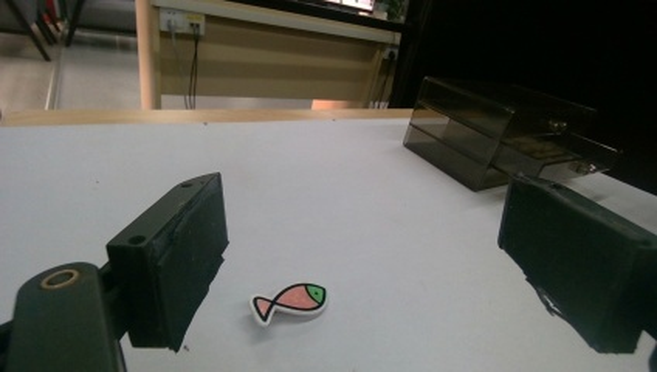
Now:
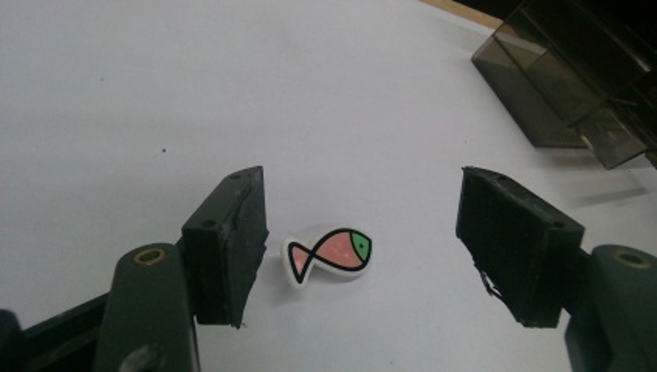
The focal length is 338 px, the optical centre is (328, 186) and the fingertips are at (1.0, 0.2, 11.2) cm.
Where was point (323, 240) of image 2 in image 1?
[282, 293]
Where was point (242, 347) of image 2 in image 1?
out of view
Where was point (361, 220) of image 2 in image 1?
[314, 276]
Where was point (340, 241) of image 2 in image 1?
[297, 291]
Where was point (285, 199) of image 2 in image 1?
[251, 273]
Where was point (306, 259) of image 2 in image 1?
[268, 306]
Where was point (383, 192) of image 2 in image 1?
[332, 254]
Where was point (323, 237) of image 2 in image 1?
[281, 291]
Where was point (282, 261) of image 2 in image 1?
[251, 312]
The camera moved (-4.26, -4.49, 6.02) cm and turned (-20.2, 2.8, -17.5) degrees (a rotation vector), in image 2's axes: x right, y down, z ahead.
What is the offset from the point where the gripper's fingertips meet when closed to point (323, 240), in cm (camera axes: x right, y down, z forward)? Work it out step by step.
Match in image 1: (282, 293)
Lens distortion: small
Without the rotation = (282, 293) rotated by (20.2, -2.8, 17.5) degrees = (256, 152)
Parallax in y = 152 - 240 = -88 px
Pixels from centre = 152 - 186 = -34 px
Depth = (focal length * move down - pixels from centre * move ahead) / parallax = (338 * (-4.49) - (-34) * 6.02) / (-88) = (-1517.62 - (-204.68)) / (-88) = -1312.94 / (-88) = 14.9 cm
Right of the camera = (x - centre x) * depth / focal length = (323 - 328) * 14.9 / 338 = -0.2 cm
Down from the camera = (y - centre y) * depth / focal length = (240 - 186) * 14.9 / 338 = 2.4 cm
From the fingertips = (right, down, depth) - fingertips = (-0.2, 2.4, 14.9) - (1.0, 0.2, 11.2) = (-1.2, 2.2, 3.7) cm
Between the fingers? no
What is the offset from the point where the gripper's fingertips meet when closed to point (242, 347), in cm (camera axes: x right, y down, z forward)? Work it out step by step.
Match in image 1: out of view, so can't triangulate
Depth by eye: about 11.9 cm
Right of the camera = (x - centre x) * depth / focal length = (242 - 328) * 11.9 / 338 = -3.0 cm
Down from the camera = (y - centre y) * depth / focal length = (347 - 186) * 11.9 / 338 = 5.7 cm
From the fingertips = (right, down, depth) - fingertips = (-3.0, 5.7, 11.9) - (1.0, 0.2, 11.2) = (-4.0, 5.5, 0.7) cm
Between the fingers? no
